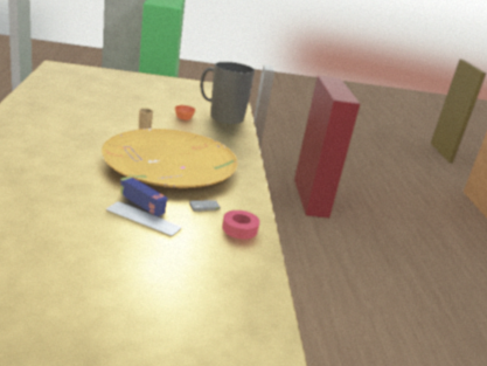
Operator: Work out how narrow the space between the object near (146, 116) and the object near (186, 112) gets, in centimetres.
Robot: About 10.5 centimetres.
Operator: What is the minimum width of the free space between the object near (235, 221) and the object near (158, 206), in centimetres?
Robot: About 9.5 centimetres.
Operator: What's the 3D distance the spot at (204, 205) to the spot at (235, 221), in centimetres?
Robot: About 6.5 centimetres.
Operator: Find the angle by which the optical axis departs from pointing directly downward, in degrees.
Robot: About 64 deg.
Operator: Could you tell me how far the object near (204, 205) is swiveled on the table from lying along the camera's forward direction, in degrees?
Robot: About 64 deg.
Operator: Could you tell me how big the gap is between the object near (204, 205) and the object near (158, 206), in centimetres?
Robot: About 4.7 centimetres.
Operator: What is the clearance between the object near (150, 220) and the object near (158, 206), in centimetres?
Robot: About 0.7 centimetres.
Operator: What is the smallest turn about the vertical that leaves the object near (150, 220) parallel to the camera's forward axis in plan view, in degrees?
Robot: About 70 deg.
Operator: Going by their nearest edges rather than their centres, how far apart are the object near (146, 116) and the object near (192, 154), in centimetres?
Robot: About 2.5 centimetres.
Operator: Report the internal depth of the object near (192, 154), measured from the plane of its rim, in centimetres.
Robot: About 1.8 centimetres.
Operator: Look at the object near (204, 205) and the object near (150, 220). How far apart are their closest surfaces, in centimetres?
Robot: About 6.1 centimetres.
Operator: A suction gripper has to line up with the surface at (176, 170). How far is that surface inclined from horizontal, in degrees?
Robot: About 0 deg.
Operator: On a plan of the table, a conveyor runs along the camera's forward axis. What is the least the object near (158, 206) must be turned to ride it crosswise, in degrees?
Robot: About 40 deg.
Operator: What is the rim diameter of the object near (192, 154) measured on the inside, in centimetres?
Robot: About 26.3 centimetres.
